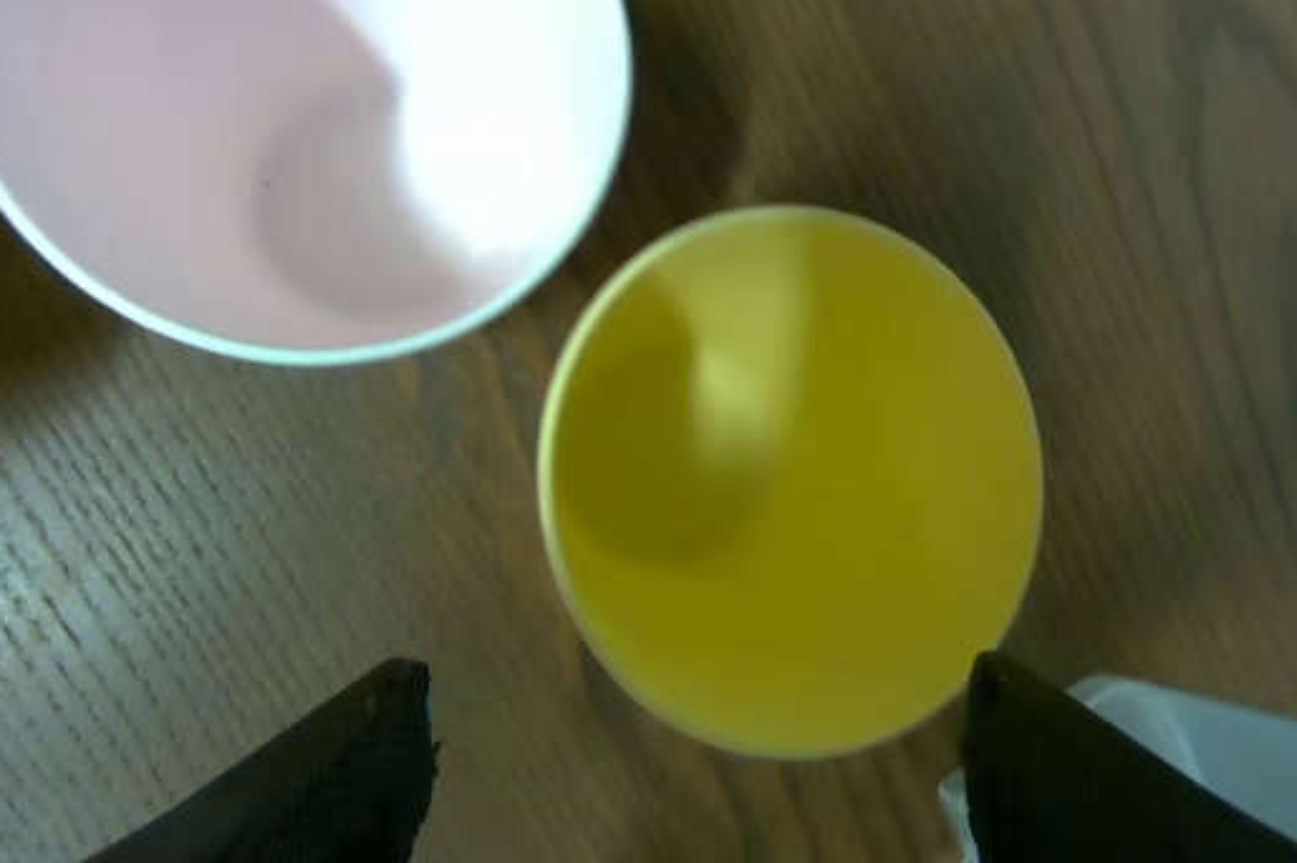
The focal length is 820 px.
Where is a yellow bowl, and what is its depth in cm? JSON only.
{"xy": [793, 480], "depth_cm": 19.2}
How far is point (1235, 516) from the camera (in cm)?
24.6
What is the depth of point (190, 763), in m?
0.168
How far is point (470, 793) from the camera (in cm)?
18.4
